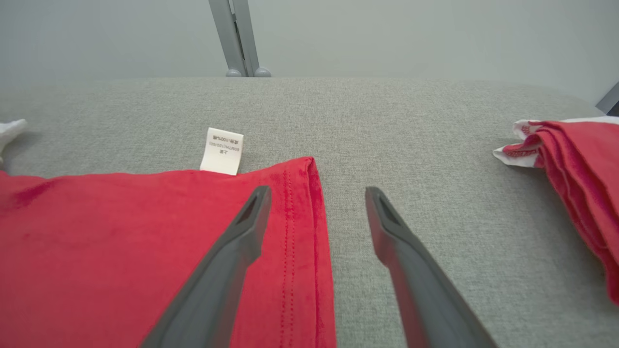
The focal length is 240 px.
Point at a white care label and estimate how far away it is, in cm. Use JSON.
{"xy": [224, 141], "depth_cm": 17.2}
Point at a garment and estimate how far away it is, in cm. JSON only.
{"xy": [108, 235], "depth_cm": 14.3}
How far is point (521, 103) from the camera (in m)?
0.258
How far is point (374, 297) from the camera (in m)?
0.127
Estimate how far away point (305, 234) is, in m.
0.145
